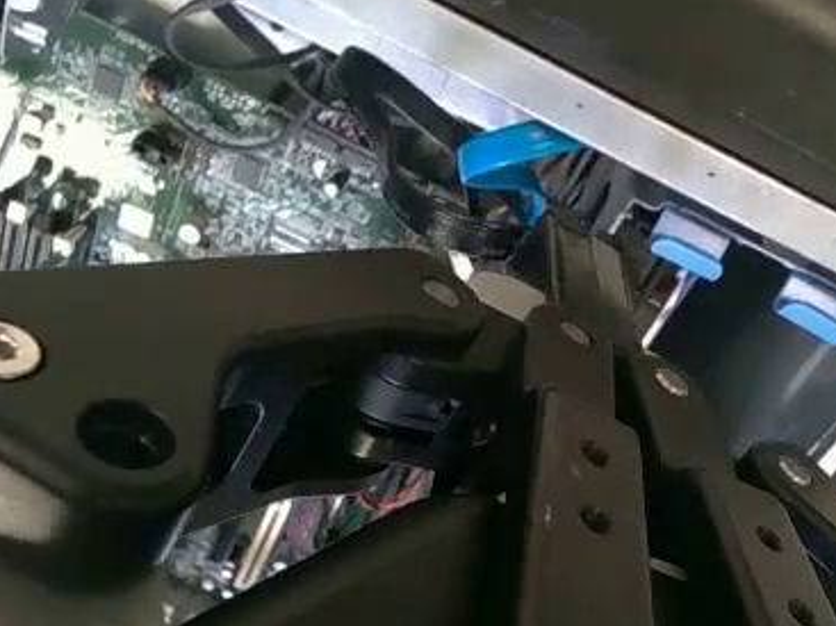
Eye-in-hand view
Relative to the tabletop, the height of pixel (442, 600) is 266 mm.
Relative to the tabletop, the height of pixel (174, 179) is 0 mm.
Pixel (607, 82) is 158 mm above the tabletop.
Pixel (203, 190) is 0 mm above the tabletop.
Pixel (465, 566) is 261 mm above the tabletop.
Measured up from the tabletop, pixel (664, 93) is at 158 mm.
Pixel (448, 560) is 262 mm above the tabletop.
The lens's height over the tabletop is 318 mm.
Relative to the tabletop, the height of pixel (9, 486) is 273 mm.
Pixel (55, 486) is 273 mm above the tabletop.
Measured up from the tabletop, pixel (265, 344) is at 245 mm.
